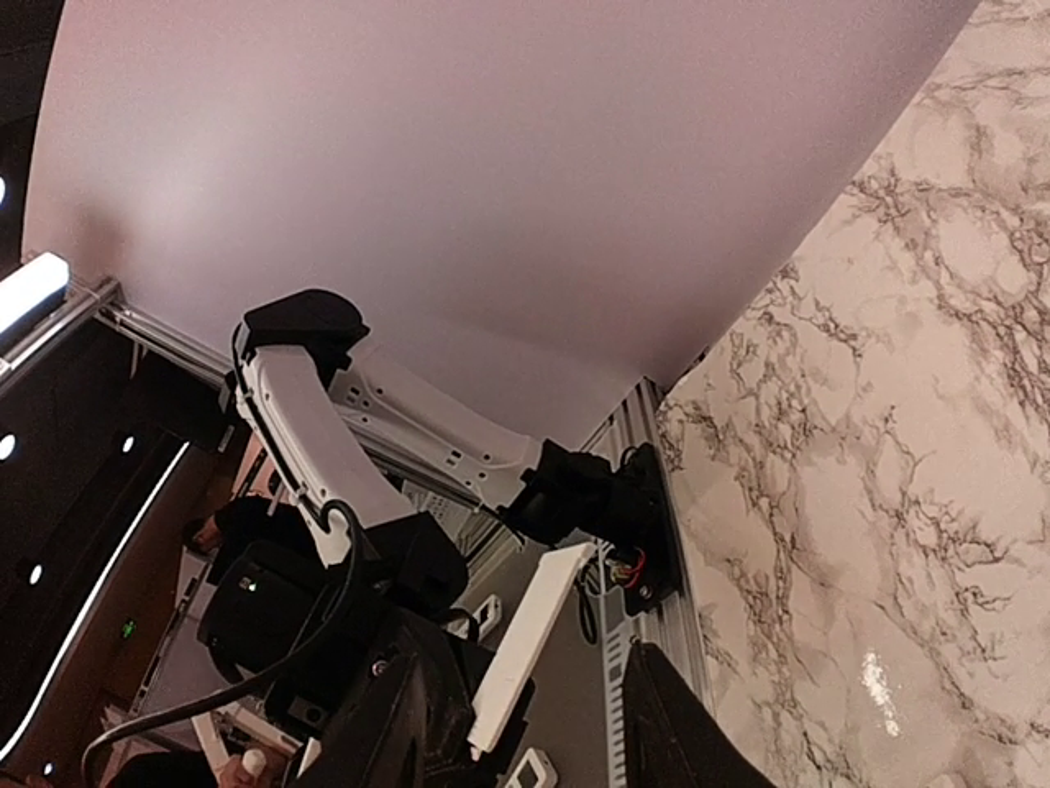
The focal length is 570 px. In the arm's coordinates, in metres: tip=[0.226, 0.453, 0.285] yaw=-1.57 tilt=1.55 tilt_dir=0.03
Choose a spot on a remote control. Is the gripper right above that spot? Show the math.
Remote control: pixel (542, 631)
Spot straight below the gripper: (994, 754)
Gap right in the picture ≈ -0.022 m
Gap up in the picture ≈ 0.032 m
Picture right, in the arm's axes = (cos(yaw), sin(yaw)) = (cos(-1.57), sin(-1.57)) = (0.001, -1.000)
Picture up, in the arm's axes = (-sin(yaw), cos(yaw)) = (1.000, 0.001)
Move = gap right × picture right + gap up × picture up = -0.022 × (0.001, -1.000) + 0.032 × (1.000, 0.001) = (0.032, 0.022) m
New position = tip + move = (0.226, 0.453) + (0.032, 0.022) = (0.258, 0.475) m
Distance to move = √(0.032² + 0.022²) = 0.039 m
Lined up (within 0.02 m)? 0.039 ≥ 0.02, so no
